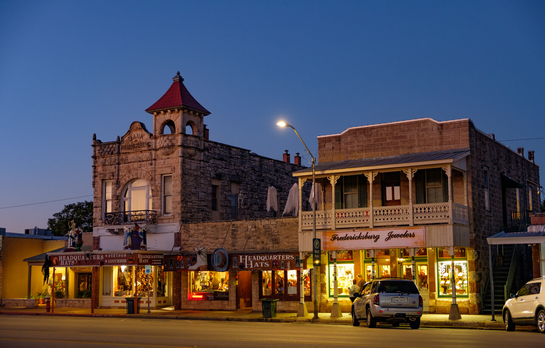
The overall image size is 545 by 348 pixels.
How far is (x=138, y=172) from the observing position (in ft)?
123

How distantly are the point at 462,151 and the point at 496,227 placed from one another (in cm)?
555

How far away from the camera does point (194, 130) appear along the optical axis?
3756 centimetres

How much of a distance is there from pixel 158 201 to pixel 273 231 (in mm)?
7899

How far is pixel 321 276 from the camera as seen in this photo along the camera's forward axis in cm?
3073

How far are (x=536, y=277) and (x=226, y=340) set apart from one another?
51.1 feet

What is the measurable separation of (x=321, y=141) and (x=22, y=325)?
1598 centimetres

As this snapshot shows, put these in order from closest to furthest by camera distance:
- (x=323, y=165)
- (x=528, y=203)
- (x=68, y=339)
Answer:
(x=68, y=339), (x=323, y=165), (x=528, y=203)

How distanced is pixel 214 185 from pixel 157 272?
6147mm

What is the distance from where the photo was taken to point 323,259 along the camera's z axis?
3092 centimetres

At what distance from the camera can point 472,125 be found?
2886cm

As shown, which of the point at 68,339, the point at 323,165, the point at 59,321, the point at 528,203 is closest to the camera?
the point at 68,339

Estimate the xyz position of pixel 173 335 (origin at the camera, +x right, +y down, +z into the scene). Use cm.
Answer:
(-286, 465, 1856)

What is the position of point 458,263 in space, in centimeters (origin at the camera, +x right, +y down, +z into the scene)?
(815, 391, 2825)

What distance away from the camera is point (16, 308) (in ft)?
127

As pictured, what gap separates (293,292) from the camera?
31.8 m

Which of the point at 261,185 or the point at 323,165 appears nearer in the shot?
the point at 323,165

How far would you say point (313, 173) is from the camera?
92.6ft

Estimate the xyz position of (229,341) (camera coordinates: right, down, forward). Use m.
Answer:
(-1.10, 4.30, 16.56)

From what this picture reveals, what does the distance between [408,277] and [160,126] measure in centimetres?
1677

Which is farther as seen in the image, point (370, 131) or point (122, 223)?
point (122, 223)

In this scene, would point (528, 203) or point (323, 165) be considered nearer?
point (323, 165)

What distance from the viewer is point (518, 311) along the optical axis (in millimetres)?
19562
